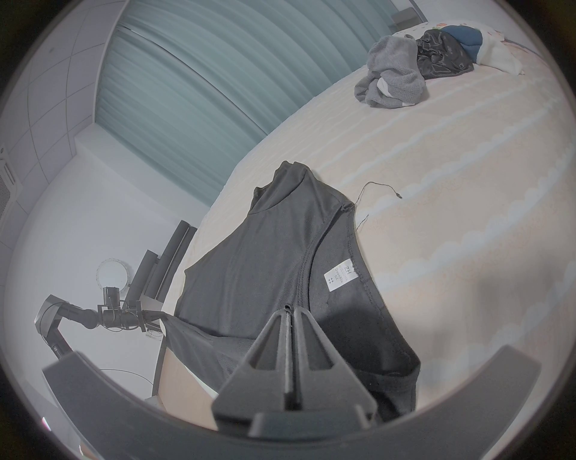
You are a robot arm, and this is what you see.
The depth of point 370,132 is 226mm.
The distance between the lens and point 403,239 is 119mm.
Of point 232,307 and point 390,356, the one farther from the camera is point 232,307.
For point 388,184 versus point 184,249, the deeper object is point 184,249.
Measured from the camera, point 340,249 is 159mm away.
The segment joining point 388,184 and point 370,132 has a length of 141mm.
